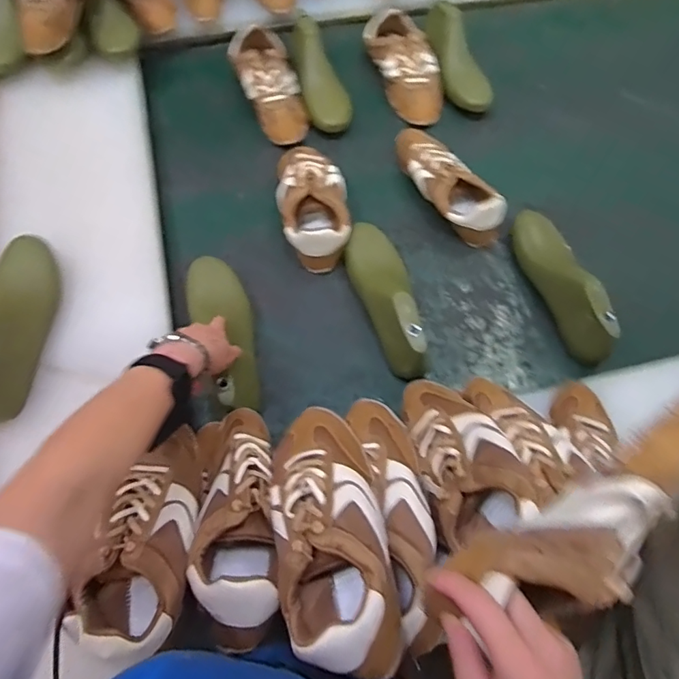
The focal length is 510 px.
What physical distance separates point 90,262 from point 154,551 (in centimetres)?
43.5

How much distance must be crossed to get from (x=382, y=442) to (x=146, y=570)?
25.3 centimetres

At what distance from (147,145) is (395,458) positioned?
0.675m

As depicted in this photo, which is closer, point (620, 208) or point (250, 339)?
point (250, 339)

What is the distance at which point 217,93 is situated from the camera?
3.059ft

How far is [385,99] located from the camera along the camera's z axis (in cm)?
97.7

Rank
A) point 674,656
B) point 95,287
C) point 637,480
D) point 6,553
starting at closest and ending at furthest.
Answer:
point 6,553 → point 637,480 → point 674,656 → point 95,287

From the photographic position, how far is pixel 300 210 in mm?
782

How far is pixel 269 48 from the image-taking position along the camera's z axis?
933mm

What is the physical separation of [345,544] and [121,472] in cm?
19.0

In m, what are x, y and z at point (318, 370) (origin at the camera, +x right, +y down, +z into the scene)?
(-0.029, 0.044, 0.720)

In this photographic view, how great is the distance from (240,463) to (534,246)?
538 millimetres

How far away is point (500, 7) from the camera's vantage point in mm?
1093

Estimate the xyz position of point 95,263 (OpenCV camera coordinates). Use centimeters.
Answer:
(-34.5, -10.7, 72.4)

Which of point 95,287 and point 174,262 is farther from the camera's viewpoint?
point 174,262

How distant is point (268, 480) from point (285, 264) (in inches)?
15.38

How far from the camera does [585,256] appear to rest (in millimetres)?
869

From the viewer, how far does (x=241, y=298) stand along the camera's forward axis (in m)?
0.755

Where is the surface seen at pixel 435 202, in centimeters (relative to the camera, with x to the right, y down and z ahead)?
(15.3, -21.8, 81.6)

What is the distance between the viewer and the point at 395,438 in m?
0.549

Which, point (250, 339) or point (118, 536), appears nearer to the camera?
point (118, 536)

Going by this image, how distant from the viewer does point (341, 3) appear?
1021 mm

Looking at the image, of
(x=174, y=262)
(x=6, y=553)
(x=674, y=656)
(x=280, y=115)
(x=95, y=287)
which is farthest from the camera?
(x=280, y=115)
